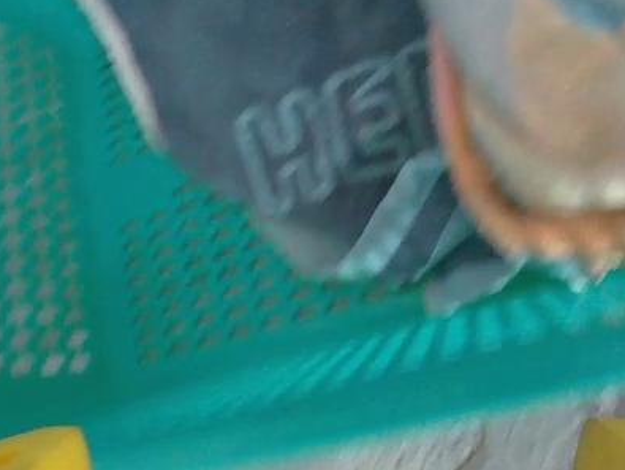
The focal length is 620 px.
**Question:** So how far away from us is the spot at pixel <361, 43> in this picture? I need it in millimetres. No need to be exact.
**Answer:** 241 millimetres

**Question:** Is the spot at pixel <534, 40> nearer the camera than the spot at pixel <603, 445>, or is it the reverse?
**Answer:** The spot at pixel <603, 445>

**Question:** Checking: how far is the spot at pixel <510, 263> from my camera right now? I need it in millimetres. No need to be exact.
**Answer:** 214 millimetres

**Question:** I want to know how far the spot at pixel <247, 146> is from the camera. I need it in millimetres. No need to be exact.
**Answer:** 262 millimetres

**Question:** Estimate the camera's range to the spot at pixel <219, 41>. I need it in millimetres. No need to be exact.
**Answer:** 256 millimetres

